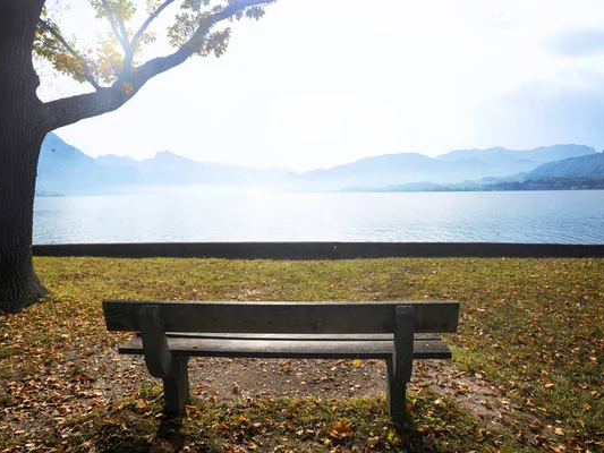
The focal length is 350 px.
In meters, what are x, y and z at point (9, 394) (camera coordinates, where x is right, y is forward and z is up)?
(-3.19, 3.99, -1.84)

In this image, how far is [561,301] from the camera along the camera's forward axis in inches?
279

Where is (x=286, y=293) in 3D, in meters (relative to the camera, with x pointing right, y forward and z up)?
(-0.36, 8.22, -1.57)

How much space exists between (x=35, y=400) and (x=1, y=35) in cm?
617

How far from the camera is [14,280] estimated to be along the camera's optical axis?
263 inches

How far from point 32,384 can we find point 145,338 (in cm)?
233

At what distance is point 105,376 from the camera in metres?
4.43

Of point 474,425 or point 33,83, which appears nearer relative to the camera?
point 474,425

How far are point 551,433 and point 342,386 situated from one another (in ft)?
6.89

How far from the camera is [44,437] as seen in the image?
3.29 metres

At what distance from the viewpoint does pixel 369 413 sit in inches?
134

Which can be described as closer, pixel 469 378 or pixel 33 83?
pixel 469 378

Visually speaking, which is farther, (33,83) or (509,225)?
(509,225)

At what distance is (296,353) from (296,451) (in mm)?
798

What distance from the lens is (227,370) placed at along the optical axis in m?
4.61

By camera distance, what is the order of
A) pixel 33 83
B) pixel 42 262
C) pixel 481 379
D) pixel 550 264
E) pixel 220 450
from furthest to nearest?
pixel 42 262 → pixel 550 264 → pixel 33 83 → pixel 481 379 → pixel 220 450

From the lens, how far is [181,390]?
11.5 ft

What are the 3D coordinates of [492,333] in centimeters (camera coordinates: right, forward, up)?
(321, 581, -180)

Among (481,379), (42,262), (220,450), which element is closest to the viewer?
(220,450)

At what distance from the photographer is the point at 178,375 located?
3.45 metres

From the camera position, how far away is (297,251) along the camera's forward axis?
13774 millimetres

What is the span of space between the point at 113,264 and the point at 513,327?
11.7 m

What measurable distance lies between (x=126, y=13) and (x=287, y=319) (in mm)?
10945
